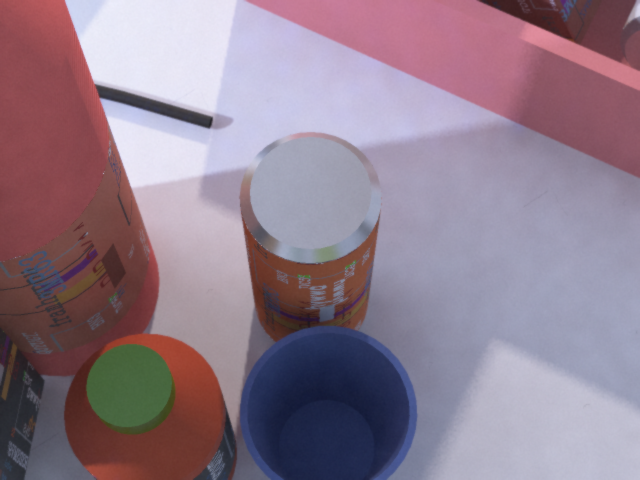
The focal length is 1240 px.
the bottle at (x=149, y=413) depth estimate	432 millimeters.
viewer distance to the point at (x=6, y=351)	500 millimeters.
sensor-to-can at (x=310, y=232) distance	452 millimeters.
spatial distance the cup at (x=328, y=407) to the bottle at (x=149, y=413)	145 millimeters.
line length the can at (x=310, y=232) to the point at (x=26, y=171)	115 millimeters.
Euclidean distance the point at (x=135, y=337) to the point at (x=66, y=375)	103 millimeters.
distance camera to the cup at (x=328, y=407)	561 millimeters.
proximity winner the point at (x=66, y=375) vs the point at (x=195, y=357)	The point at (x=195, y=357).
